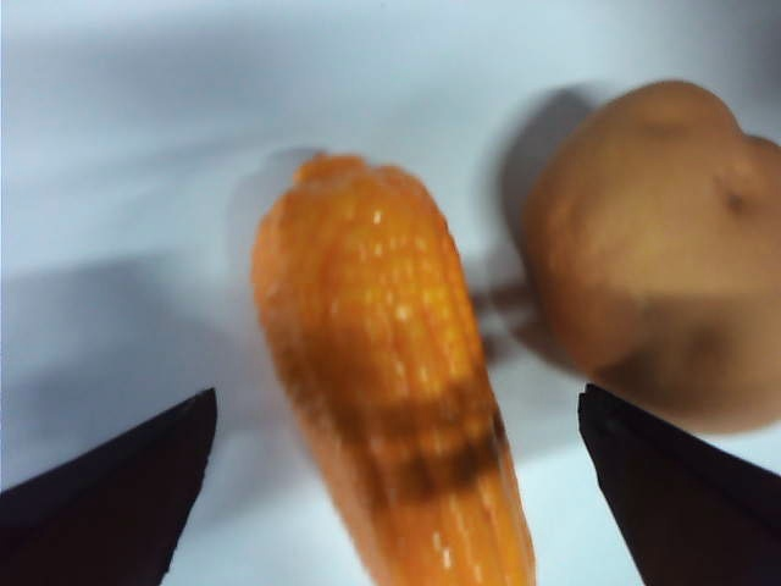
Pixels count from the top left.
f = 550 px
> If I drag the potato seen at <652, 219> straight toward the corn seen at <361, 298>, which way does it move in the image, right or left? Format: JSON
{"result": "left"}
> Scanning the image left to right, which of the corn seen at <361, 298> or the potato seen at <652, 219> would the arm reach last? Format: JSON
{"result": "the potato"}
